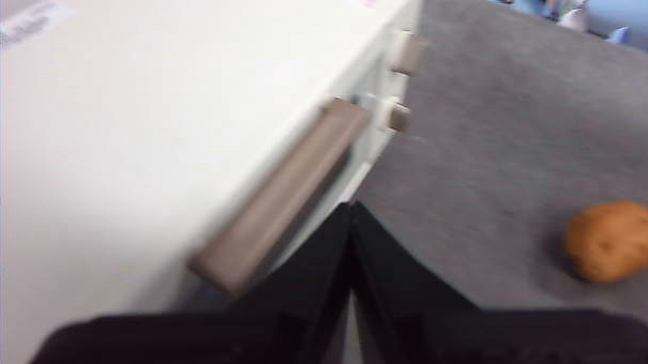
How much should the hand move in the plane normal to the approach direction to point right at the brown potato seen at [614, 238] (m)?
Move the gripper 0.221 metres right and 0.166 metres down.
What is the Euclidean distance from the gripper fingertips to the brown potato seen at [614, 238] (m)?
Looks like 0.369 metres.
